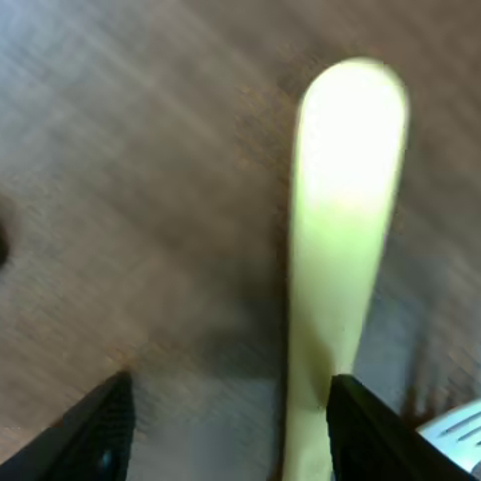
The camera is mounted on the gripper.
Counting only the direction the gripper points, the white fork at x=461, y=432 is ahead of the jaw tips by 1.3 cm.
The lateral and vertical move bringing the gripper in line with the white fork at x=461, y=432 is 6.4 cm to the right and 2.8 cm down.
